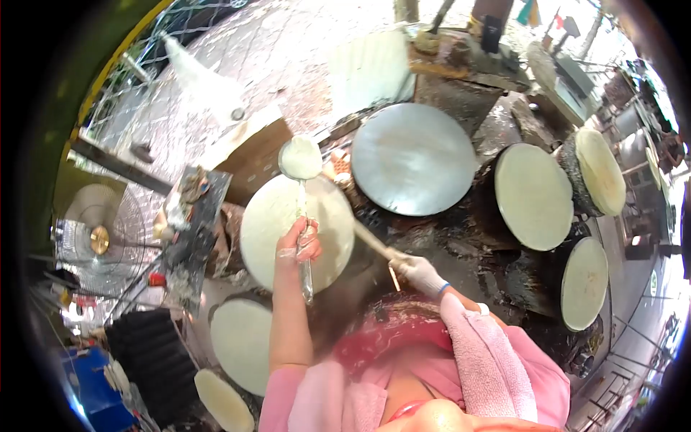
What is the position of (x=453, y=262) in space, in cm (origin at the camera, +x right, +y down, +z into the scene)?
(58.2, 21.1, 133.0)

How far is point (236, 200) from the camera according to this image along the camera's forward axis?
154.1cm

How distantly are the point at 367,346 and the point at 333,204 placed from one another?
0.41 meters

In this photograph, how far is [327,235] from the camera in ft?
2.06

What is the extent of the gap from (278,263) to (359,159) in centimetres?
43.9

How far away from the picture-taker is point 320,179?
0.67 meters

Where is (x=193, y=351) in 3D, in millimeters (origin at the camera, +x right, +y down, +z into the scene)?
(-1673, 1208, 1467)

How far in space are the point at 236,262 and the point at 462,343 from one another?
886 millimetres

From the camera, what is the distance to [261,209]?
0.67 metres

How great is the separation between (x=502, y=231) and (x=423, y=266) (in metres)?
0.37

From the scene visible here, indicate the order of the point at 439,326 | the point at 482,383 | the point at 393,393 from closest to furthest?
the point at 482,383 < the point at 393,393 < the point at 439,326

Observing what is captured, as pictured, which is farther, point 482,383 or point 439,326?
point 439,326

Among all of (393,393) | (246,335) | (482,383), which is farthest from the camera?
(246,335)

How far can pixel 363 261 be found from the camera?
50.65 inches

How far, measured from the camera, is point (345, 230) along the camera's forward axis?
2.047 ft

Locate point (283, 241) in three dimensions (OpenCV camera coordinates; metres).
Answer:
(-0.133, 0.020, 0.358)

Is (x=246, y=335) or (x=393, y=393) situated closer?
(x=393, y=393)

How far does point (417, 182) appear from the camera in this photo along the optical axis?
0.64 m

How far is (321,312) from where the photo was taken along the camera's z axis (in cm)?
120.8

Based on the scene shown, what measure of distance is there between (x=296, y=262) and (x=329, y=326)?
105.7 cm

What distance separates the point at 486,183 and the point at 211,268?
1178 millimetres

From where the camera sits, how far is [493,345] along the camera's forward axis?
0.734 feet

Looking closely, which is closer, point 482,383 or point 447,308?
point 482,383
